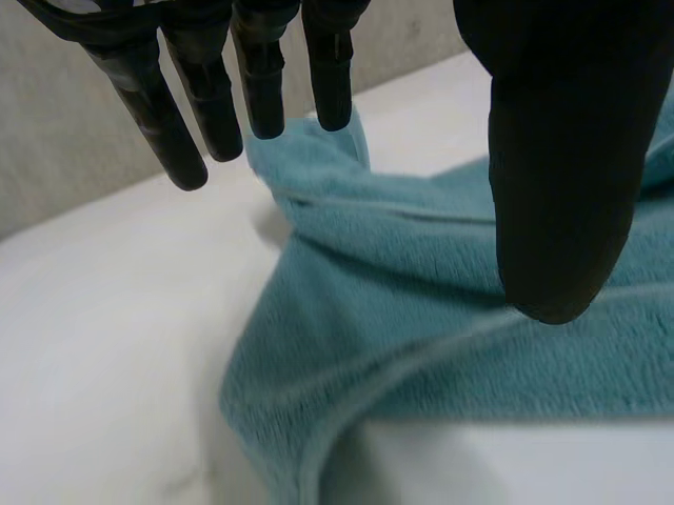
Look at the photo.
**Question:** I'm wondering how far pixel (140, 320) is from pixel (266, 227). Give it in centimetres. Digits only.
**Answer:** 16.2

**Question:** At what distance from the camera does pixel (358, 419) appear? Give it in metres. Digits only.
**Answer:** 0.272

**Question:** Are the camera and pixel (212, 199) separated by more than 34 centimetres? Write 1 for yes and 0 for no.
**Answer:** 1

